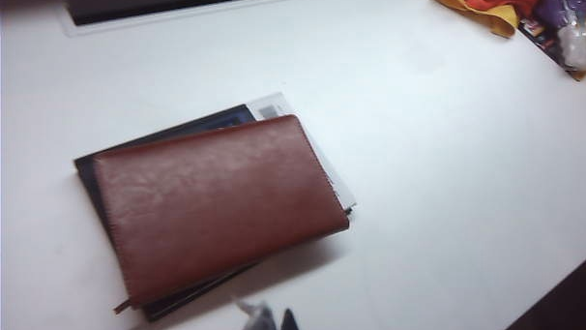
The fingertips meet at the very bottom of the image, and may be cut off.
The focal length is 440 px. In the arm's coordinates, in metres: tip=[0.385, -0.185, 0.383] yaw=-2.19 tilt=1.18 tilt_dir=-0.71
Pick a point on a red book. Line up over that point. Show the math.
Red book: at (218, 200)
Spot straight below the gripper: below the image
Gap right in the image ≈ -0.025 m
Gap up in the image ≈ 0.197 m
Image right, in the arm's axes = (cos(yaw), sin(yaw)) = (cos(-2.19), sin(-2.19)) = (-0.580, -0.814)
Image up, in the arm's axes = (-sin(yaw), cos(yaw)) = (0.814, -0.580)
Move = gap right × image right + gap up × image up = -0.025 × (-0.580, -0.814) + 0.197 × (0.814, -0.580) = (0.175, -0.094) m
Goal = tip + move = (0.385, -0.185) + (0.175, -0.094) = (0.560, -0.279) m
Distance to move = √(0.175² + (-0.094)²) = 0.199 m
Already lined up (within 0.02 m)? 0.199 ≥ 0.02, so no
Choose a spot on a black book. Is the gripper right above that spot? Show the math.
Black book: at (185, 128)
Spot straight below the gripper: below the image
Gap right in the image ≈ -0.075 m
Gap up in the image ≈ 0.292 m
Image right, in the arm's axes = (cos(yaw), sin(yaw)) = (cos(-2.19), sin(-2.19)) = (-0.580, -0.814)
Image up, in the arm's axes = (-sin(yaw), cos(yaw)) = (0.814, -0.580)
Move = gap right × image right + gap up × image up = -0.075 × (-0.580, -0.814) + 0.292 × (0.814, -0.580) = (0.281, -0.108) m
Goal = tip + move = (0.385, -0.185) + (0.281, -0.108) = (0.666, -0.293) m
Distance to move = √(0.281² + (-0.108)²) = 0.301 m
Lined up (within 0.02 m)? 0.301 ≥ 0.02, so no
